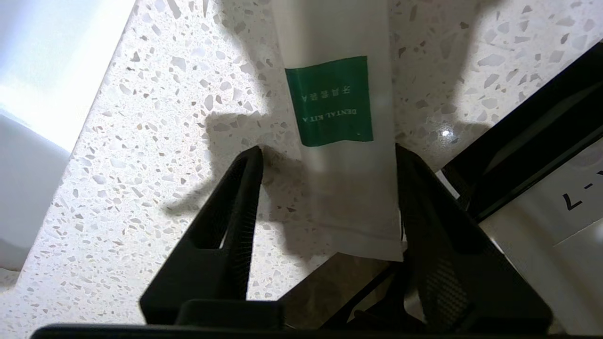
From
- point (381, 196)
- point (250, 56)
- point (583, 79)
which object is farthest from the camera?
point (583, 79)

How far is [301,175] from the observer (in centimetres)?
13.2

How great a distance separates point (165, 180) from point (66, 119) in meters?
0.201

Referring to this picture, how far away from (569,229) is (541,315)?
0.174m

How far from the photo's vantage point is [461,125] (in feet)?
0.382

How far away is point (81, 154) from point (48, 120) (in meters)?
0.185

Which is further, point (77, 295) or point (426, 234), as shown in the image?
point (77, 295)

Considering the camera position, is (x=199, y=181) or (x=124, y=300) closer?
(x=199, y=181)

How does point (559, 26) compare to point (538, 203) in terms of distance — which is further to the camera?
point (538, 203)

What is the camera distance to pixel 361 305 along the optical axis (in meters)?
0.318

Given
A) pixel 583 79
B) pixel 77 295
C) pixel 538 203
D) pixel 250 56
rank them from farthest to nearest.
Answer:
pixel 583 79, pixel 538 203, pixel 77 295, pixel 250 56

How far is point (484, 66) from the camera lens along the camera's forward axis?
4.12 inches

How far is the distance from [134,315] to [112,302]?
0.66 inches

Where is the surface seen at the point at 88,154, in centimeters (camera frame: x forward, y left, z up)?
(13.4, 9.3, 0.8)

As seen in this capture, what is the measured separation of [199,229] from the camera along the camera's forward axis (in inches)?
3.58

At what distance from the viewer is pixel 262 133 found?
0.404 ft

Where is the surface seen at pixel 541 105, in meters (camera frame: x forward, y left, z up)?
(0.270, -0.214, 0.060)

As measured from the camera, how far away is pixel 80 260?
0.566 feet

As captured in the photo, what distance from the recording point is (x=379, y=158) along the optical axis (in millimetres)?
119

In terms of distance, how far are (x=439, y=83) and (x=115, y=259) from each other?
0.604 feet

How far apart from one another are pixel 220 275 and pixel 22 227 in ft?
0.725

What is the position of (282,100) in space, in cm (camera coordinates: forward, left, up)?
(11.6, 0.7, 2.7)

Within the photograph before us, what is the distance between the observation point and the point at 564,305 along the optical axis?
0.175m
